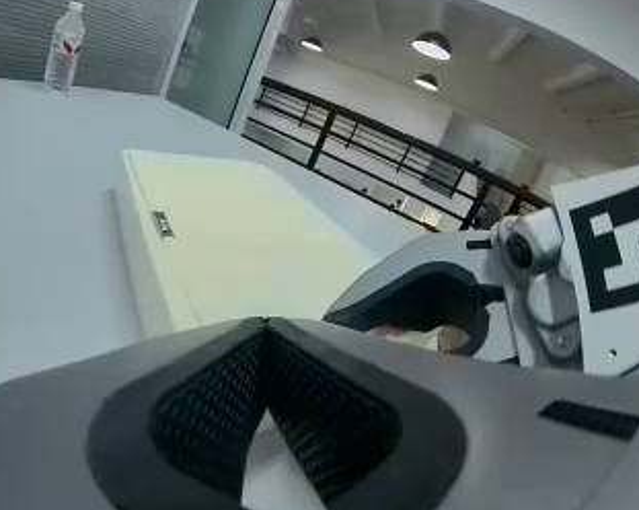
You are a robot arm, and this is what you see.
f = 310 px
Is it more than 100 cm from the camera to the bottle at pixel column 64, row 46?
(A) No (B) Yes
A
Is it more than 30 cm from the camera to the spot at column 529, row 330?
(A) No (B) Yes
A
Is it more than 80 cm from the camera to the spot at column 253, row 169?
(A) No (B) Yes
A
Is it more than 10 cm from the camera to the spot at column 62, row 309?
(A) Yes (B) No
A
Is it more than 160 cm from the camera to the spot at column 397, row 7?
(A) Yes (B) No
A
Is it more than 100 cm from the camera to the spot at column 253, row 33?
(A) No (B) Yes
B
